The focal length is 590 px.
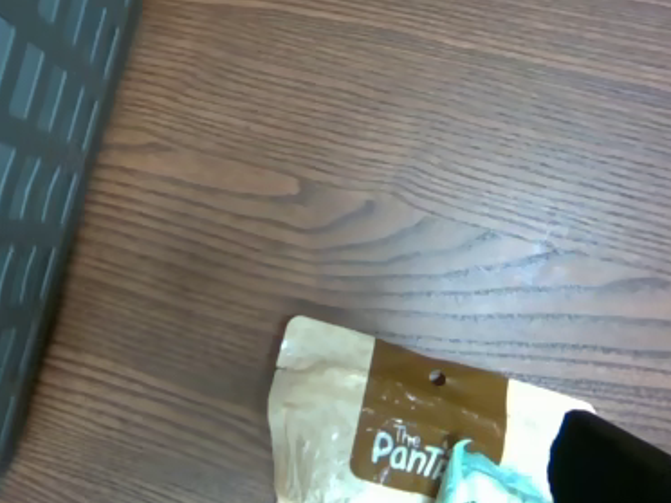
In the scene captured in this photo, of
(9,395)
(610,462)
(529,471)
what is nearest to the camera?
(610,462)

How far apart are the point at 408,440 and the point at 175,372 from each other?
0.123 meters

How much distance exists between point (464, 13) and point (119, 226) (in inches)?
8.42

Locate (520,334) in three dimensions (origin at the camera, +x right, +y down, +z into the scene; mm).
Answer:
(90, 41, 305)

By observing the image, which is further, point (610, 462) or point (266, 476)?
point (266, 476)

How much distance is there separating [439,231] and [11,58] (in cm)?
21.0

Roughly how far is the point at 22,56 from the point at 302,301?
17.6 centimetres

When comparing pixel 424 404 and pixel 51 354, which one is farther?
pixel 51 354

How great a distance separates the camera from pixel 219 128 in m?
0.309

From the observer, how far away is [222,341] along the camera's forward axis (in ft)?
1.002

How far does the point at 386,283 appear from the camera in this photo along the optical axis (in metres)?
0.306

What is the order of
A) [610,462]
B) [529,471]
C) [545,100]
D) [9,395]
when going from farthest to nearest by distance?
[545,100] → [529,471] → [9,395] → [610,462]

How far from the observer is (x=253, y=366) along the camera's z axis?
0.305 metres

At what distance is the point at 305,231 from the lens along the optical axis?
30.7 centimetres

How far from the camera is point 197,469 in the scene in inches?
11.95

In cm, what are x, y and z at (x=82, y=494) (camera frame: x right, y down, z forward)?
(-13.6, 13.1, 30.3)

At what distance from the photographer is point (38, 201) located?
23.0 cm

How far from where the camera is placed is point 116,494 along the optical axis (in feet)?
0.995

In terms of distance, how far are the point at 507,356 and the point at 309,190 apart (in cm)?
12.9

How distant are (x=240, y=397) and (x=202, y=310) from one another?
49 millimetres

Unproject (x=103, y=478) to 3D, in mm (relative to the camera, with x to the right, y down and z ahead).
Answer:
(-124, 122, 303)

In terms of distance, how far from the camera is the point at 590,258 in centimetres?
30.6

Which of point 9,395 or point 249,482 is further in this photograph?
point 249,482
